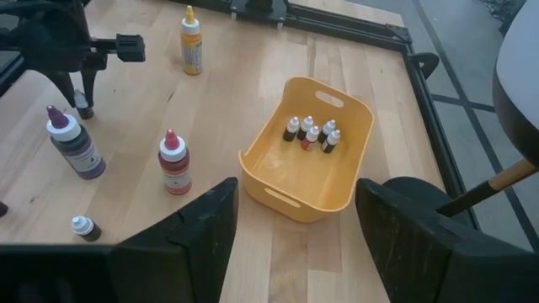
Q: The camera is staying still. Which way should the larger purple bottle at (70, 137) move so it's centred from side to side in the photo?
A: Right.
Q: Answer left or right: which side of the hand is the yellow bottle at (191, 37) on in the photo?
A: Left.
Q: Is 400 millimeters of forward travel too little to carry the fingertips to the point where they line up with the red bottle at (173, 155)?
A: No.
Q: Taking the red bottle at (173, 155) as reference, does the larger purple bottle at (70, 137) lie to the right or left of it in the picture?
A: Left.
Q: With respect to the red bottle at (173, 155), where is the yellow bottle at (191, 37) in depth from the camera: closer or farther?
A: Farther.
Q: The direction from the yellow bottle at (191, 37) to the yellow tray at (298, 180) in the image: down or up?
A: Down.
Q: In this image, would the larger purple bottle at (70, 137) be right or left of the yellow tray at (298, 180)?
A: Left.
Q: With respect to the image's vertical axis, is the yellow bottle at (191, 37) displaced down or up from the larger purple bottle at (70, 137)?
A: Up.
